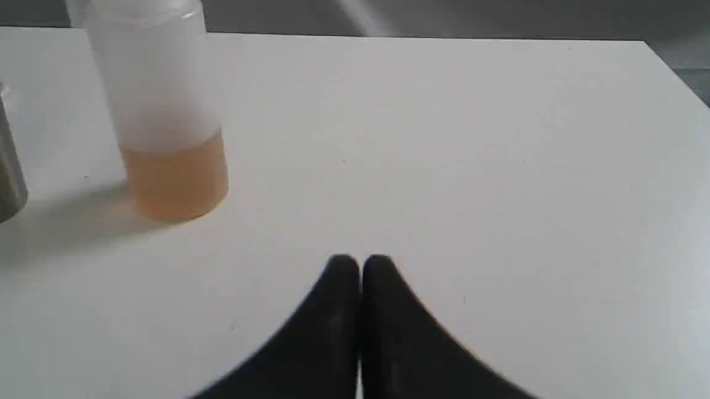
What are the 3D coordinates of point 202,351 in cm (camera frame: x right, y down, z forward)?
(-8.3, 8.3, 30.2)

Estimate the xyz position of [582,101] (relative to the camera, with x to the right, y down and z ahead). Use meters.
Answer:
(0.229, -0.099, 0.553)

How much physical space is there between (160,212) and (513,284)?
243 mm

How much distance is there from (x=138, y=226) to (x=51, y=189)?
0.281 ft

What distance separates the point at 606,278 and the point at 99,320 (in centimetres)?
31.2

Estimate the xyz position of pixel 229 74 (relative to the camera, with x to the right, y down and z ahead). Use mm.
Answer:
(-132, -132, 574)

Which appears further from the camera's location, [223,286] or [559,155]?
[559,155]

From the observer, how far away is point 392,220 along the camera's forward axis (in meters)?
0.397

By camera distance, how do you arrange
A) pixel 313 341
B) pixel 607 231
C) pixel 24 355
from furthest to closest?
pixel 607 231 → pixel 24 355 → pixel 313 341

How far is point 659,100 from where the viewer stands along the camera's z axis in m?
0.565

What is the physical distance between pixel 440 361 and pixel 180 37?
0.298m

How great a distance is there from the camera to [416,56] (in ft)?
2.043

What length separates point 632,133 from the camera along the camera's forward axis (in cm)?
50.9

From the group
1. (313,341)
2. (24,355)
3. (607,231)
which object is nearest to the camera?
(313,341)

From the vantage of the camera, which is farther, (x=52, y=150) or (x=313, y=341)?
(x=52, y=150)

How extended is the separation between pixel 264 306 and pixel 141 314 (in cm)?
7.0

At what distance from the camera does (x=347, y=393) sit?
0.068 meters

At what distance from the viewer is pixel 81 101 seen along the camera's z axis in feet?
1.697

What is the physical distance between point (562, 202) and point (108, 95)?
0.330m

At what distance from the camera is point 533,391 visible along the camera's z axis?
0.958ft

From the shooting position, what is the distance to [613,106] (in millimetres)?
547

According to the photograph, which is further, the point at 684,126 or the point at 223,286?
the point at 684,126

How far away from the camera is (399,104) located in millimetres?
533
